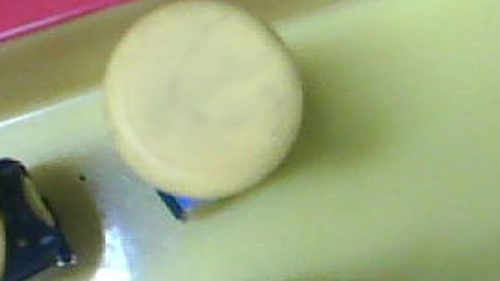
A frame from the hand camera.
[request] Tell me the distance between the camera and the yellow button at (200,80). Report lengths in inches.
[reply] Somewhere near 7 in.
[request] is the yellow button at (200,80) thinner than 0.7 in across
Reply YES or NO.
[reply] NO
